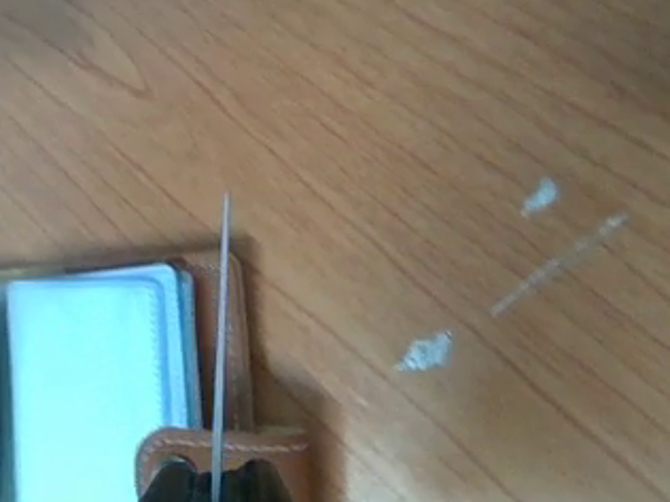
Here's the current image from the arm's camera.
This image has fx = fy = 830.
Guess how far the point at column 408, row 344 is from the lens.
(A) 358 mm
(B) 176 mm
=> B
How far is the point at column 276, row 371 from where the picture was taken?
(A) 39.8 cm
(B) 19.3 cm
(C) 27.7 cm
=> B
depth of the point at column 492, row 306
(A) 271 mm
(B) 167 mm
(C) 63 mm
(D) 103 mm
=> B
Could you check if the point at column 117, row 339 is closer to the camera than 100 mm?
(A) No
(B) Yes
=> A
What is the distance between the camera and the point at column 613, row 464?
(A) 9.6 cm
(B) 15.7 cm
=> B
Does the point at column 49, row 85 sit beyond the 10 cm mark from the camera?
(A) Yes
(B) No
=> A
